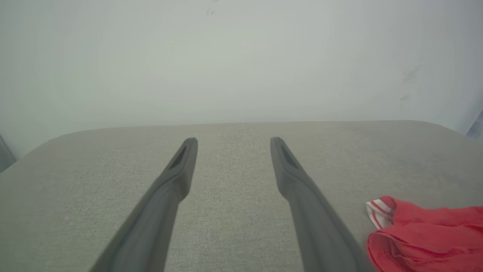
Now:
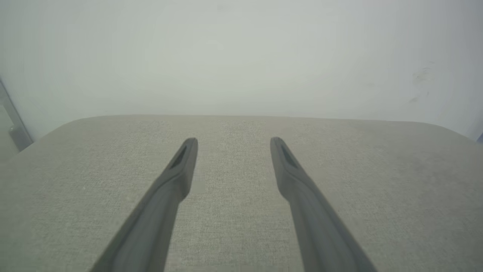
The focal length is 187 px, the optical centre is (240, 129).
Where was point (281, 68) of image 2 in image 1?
[273, 72]
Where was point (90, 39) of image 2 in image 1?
[72, 49]
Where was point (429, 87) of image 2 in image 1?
[420, 84]
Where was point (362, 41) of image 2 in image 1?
[352, 41]
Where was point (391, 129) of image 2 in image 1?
[387, 130]
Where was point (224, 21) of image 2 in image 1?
[212, 26]
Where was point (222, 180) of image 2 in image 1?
[218, 198]
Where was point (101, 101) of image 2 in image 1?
[87, 114]
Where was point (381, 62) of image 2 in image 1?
[372, 61]
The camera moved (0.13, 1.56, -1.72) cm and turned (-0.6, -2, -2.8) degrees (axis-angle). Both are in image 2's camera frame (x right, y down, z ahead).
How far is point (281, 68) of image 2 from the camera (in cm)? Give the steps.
Match in image 1: (273, 72)
Lens distortion: small
With the camera's turn undone = (273, 72) rotated by (0.6, 2, 2.8) degrees = (283, 71)
Disparity in y = 71 - 68 = 3 px, too small to triangulate
Depth by eye ≈ 61.0 cm
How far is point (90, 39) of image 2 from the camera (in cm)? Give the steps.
Match in image 1: (72, 49)
Lens distortion: too large to triangulate
Depth by eye ≈ 53.7 cm
